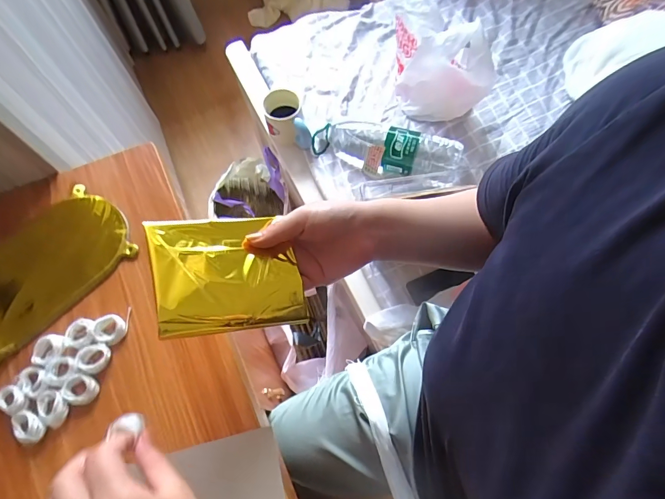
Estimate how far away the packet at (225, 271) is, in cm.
33.7
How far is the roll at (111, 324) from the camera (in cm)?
38.8
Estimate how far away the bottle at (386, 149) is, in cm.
84.1
